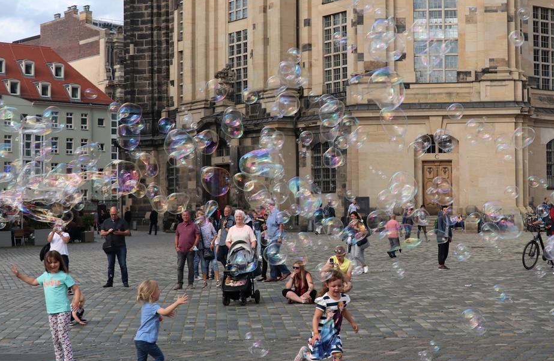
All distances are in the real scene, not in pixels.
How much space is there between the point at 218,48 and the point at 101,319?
131 ft

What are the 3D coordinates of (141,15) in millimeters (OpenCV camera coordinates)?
(-9356, -11374, 63045)

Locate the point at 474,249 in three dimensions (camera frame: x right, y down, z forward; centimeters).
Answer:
(700, 246, 3195)

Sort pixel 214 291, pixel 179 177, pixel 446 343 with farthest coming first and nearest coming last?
pixel 179 177 → pixel 214 291 → pixel 446 343

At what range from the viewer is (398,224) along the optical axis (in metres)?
29.3

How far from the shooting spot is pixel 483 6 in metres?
42.1

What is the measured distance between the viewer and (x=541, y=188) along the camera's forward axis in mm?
44150

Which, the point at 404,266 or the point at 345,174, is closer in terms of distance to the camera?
the point at 404,266

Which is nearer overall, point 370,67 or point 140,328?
point 140,328

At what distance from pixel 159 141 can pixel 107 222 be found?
4138 centimetres

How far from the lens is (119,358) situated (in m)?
12.2

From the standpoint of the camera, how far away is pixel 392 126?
140 ft

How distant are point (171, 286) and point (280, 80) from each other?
36.3 feet

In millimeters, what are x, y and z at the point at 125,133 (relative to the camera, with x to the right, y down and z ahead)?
(-6217, -1950, 38002)

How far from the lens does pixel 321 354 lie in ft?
32.5

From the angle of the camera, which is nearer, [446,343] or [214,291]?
[446,343]

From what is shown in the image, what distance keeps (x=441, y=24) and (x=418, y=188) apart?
26.4 ft

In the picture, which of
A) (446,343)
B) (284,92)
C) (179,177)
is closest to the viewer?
(446,343)

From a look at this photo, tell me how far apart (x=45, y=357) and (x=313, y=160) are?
36241mm

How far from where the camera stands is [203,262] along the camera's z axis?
21.9 m

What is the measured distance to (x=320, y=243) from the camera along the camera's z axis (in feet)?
113

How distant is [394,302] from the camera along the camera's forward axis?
56.2 feet

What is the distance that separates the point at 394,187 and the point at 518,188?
17979 mm
